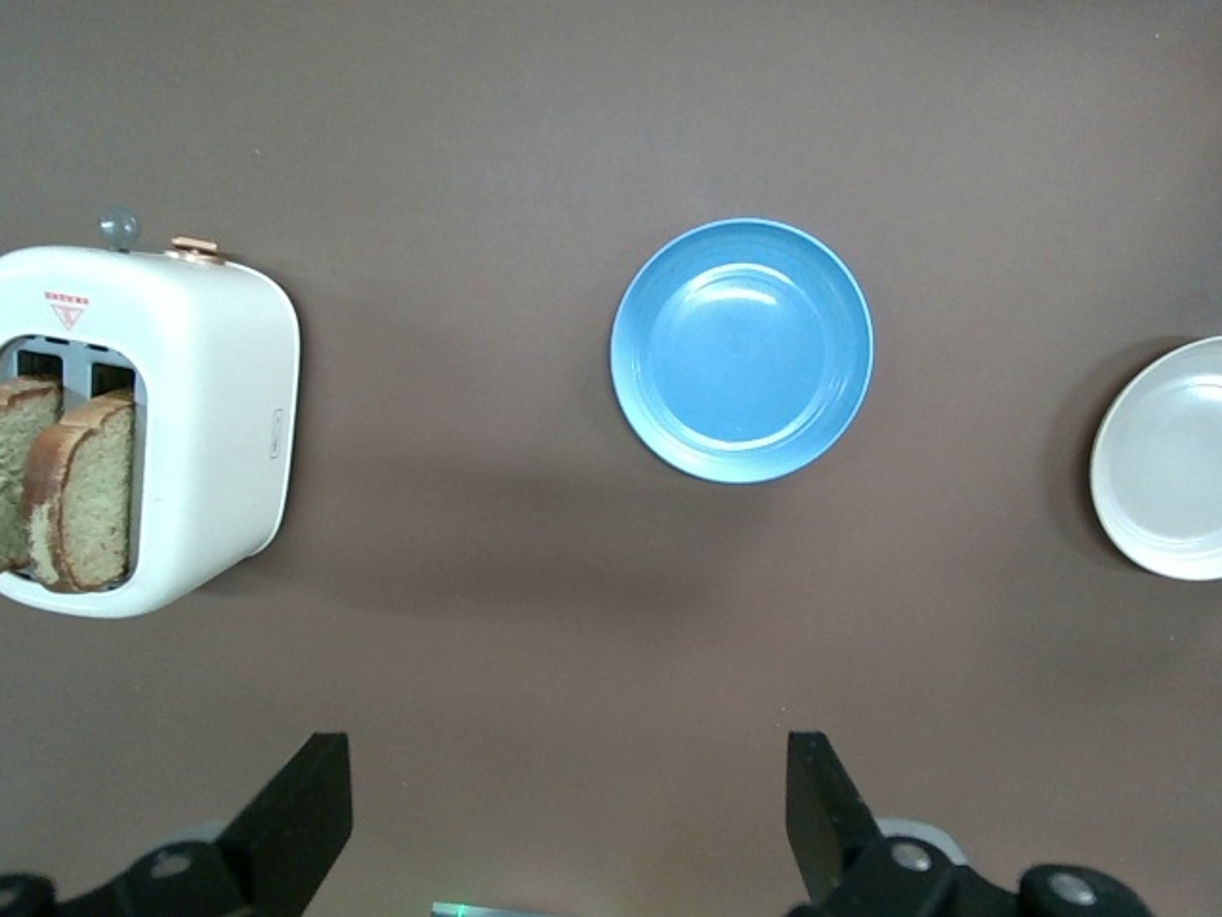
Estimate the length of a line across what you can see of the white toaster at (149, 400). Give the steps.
Real span ≈ 22.0 cm
Opposite edges: (149, 253), (149, 610)
Span in pixels = 610 - 253 = 357 px
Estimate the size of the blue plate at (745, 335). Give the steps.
Real span ≈ 20.0 cm
Opposite edges: (741, 218), (741, 482)
Span in pixels = 482 - 218 = 264 px
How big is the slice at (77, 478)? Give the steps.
Real span ≈ 10.3 cm
Opposite edges: (74, 591), (80, 406)
Span in pixels = sqrt((80 - 74)^2 + (591 - 406)^2) = 185 px
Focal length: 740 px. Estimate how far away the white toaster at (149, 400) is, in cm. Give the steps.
Depth = focal length * real span / span in pixels = 740 * 22.0 / 357 = 45.6 cm
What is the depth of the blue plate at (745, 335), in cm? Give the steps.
Depth = focal length * real span / span in pixels = 740 * 20.0 / 264 = 56.1 cm
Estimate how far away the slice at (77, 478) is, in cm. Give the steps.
Depth = focal length * real span / span in pixels = 740 * 10.3 / 185 = 41.2 cm
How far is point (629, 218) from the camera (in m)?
0.566
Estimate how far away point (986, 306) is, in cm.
57.9
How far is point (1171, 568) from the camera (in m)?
0.600
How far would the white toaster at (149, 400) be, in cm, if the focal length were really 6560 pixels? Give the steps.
Depth = focal length * real span / span in pixels = 6560 * 22.0 / 357 = 404.3 cm
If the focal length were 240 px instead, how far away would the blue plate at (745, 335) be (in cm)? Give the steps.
Depth = focal length * real span / span in pixels = 240 * 20.0 / 264 = 18.2 cm
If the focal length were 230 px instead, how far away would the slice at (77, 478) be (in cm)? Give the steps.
Depth = focal length * real span / span in pixels = 230 * 10.3 / 185 = 12.8 cm
